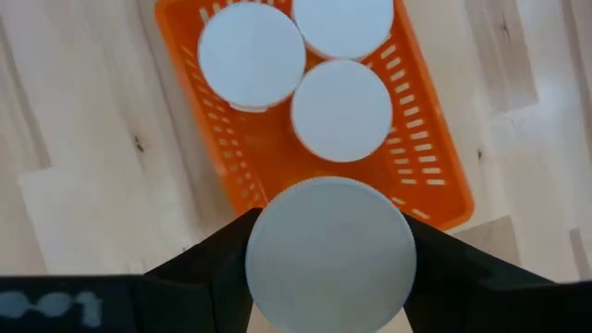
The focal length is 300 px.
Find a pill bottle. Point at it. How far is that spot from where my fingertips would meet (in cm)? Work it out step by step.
Where the fingertips would meet: at (326, 222), depth ≈ 11.0 cm
Pill bottle: at (330, 254), depth ≈ 7.6 cm
Ahead = object depth - fingertip depth = 7.6 - 11.0 = -3.4 cm
Right of the fingertips ≈ -0.2 cm
Down from the fingertips ≈ 0.2 cm
Straight-line distance = sqrt(ahead^2 + right^2 + down^2) = sqrt((-3.4)^2 + (-0.2)^2 + 0.2^2) = 3.4 cm
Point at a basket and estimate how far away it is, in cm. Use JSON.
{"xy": [435, 158], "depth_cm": 16.2}
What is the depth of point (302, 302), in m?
0.077
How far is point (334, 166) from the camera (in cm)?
20.2
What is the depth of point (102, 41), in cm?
18.4
